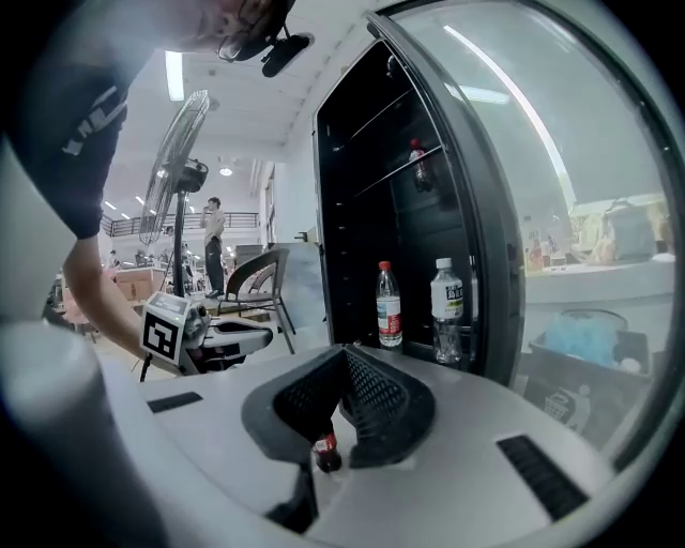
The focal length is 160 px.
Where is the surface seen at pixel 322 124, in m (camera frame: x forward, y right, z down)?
(0.436, -0.079, -0.491)

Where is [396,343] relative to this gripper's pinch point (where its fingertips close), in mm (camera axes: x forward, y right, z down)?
(303, 146, 150)

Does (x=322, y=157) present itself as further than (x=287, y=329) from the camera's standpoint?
No

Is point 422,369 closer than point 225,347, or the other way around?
point 422,369

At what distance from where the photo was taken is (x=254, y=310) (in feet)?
6.128

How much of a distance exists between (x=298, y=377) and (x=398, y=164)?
0.695 metres

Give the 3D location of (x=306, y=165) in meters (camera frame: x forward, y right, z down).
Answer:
(1.937, -0.533, -1.411)

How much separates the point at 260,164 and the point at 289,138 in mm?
3733

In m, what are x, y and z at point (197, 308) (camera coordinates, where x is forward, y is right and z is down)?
(0.197, -0.234, 0.062)

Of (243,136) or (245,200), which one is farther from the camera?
(245,200)

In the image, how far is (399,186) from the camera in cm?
55.3

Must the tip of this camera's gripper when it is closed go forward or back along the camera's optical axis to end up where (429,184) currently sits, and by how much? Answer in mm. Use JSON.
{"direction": "forward", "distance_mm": 276}

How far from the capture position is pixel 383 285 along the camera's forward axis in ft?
1.398

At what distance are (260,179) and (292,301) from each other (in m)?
6.864

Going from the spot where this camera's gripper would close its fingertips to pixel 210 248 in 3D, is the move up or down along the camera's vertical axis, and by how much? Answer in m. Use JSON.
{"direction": "up", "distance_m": 0.359}

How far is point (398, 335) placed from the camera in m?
0.411

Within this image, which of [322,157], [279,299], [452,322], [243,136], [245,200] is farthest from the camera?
[245,200]

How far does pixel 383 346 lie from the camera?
16.45 inches

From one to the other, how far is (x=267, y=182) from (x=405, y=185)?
716.7 centimetres

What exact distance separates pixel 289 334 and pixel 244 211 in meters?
7.247

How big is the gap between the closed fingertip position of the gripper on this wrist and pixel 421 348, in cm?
37.6

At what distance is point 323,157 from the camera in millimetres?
431

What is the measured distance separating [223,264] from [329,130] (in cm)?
263.4

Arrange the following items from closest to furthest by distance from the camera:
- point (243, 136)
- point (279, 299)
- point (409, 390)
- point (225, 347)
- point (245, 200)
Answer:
point (409, 390)
point (225, 347)
point (279, 299)
point (243, 136)
point (245, 200)

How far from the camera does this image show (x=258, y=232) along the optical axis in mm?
7151

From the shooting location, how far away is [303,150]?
201.5cm

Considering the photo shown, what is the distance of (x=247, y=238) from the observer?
6879 mm
